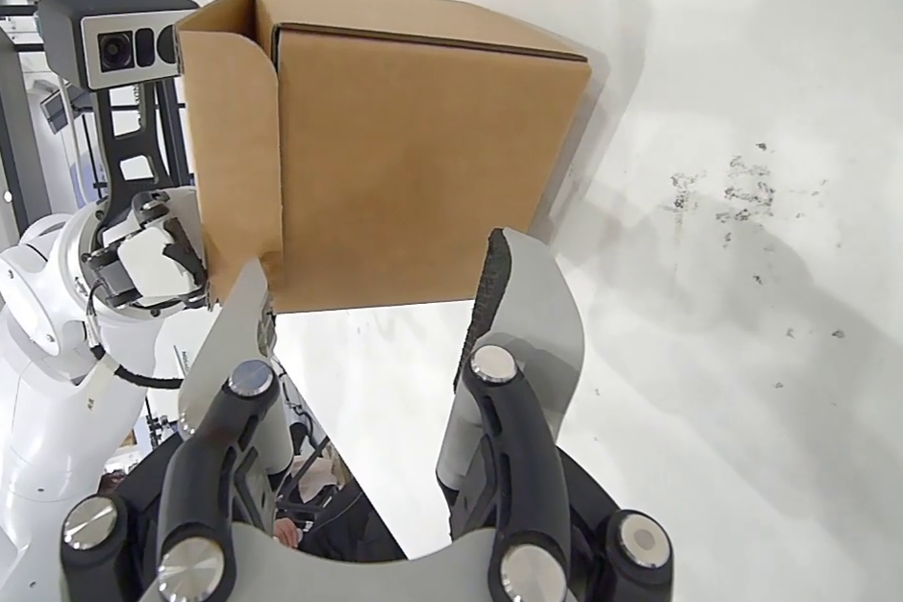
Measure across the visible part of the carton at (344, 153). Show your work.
True span: about 10.0 cm
Edges: (190, 136), (552, 177)
Apparent span = sqrt((552 - 190)^2 + (177 - 136)^2) = 364 px
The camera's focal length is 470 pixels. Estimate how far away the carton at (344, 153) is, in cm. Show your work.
Depth = focal length * true span / apparent span = 470 * 10.0 / 364 = 12.9 cm
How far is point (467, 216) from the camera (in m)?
0.14
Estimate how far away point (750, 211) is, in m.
0.10
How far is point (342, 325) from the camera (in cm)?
34.9
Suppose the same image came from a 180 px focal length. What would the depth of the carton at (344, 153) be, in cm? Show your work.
Depth = focal length * true span / apparent span = 180 * 10.0 / 364 = 4.9 cm
